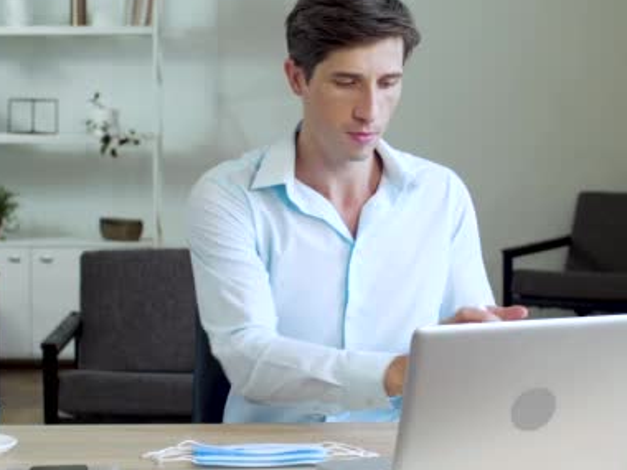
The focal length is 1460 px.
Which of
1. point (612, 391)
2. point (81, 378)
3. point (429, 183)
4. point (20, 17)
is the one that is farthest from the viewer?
point (20, 17)

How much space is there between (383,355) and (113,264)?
2458mm

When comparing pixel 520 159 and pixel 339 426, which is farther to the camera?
pixel 520 159

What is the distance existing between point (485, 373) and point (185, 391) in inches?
99.3

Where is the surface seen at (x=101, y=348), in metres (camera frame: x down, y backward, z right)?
(0.34, -4.32, -0.63)

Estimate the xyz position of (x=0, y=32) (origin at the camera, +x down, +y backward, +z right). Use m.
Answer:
(-0.86, -6.26, -1.33)

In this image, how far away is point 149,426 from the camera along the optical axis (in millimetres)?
2127

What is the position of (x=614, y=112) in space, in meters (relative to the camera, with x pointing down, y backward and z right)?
(-0.56, -6.63, 1.37)

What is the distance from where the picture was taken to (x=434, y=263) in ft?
7.95

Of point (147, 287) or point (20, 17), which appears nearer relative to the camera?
point (147, 287)

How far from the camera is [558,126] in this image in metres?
6.64

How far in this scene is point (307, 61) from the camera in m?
2.25

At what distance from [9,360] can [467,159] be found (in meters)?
2.24

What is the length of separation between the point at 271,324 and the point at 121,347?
2.14 meters

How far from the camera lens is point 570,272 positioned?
5921 millimetres

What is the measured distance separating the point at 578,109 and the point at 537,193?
16.8 inches

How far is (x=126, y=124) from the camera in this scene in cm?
667

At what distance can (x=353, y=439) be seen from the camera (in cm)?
202

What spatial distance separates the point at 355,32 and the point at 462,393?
29.4 inches

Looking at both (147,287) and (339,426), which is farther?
(147,287)

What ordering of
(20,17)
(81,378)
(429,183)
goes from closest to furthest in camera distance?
(429,183)
(81,378)
(20,17)

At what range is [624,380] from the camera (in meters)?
1.72

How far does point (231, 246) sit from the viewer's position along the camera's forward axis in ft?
7.52
